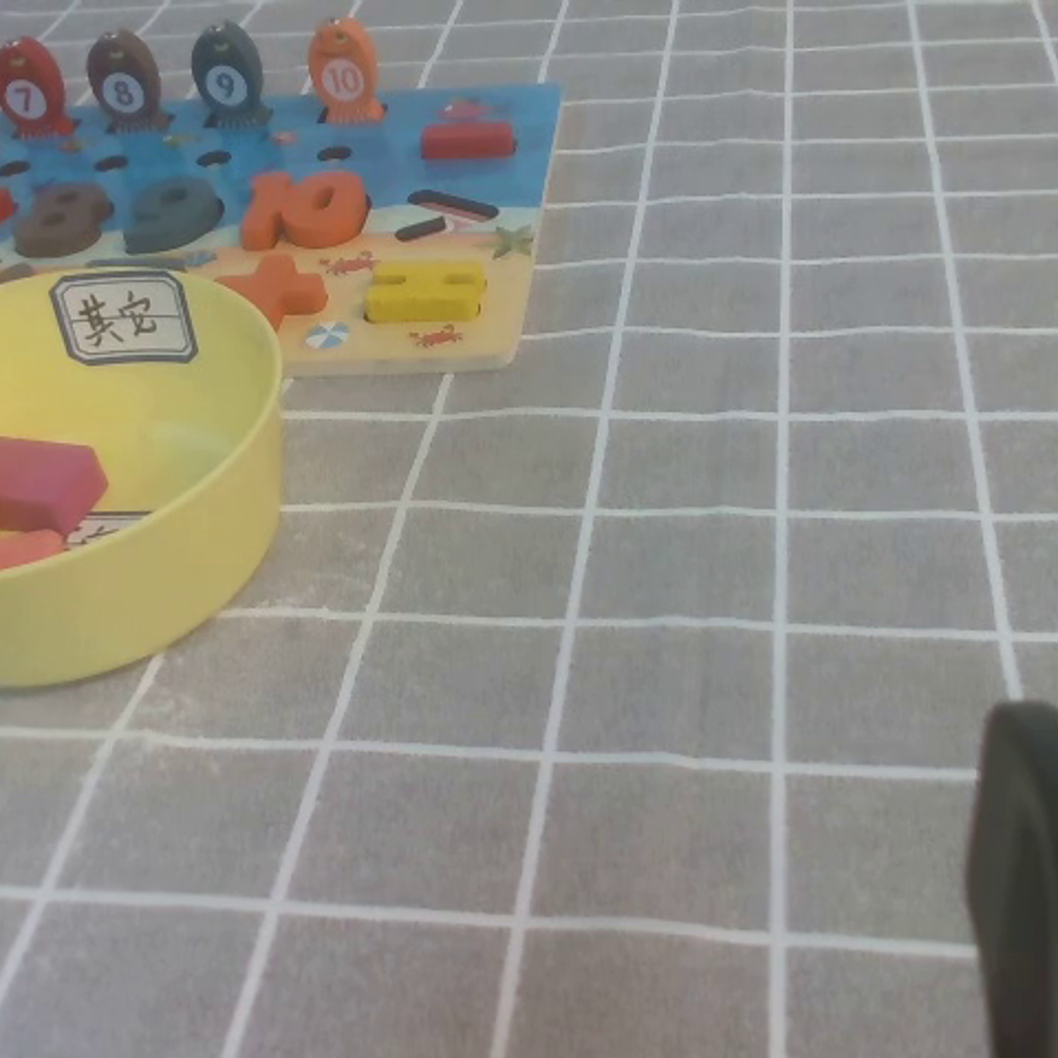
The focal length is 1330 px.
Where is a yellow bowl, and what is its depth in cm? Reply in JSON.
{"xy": [184, 430], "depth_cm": 36.4}
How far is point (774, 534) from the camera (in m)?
0.322
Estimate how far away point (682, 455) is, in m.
0.347
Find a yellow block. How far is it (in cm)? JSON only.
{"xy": [413, 292], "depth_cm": 39.7}
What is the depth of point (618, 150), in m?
0.472
